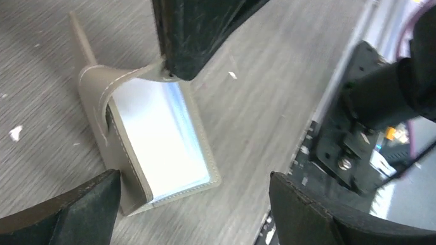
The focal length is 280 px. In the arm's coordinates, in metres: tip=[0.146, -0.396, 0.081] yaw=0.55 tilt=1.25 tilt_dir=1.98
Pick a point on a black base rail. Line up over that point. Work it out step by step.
Black base rail: pixel (337, 137)
Spot straight below the gripper: (164, 195)
Error right in the image ~ 0.181 m
Error up in the image ~ 0.072 m
Image right, in the arm's axes = (cos(yaw), sin(yaw)) = (cos(0.55), sin(0.55)) = (0.853, 0.523)
Image up, in the arm's axes = (-sin(yaw), cos(yaw)) = (-0.523, 0.853)
Move = error right * image right + error up * image up = 0.181 * (0.853, 0.523) + 0.072 * (-0.523, 0.853) = (0.117, 0.156) m
New position = tip + move = (0.146, -0.396) + (0.117, 0.156) = (0.263, -0.240) m
Distance to move = sqrt(0.117**2 + 0.156**2) = 0.195 m
Lined up to begin with (within 0.02 m)? 0.195 >= 0.02, so no
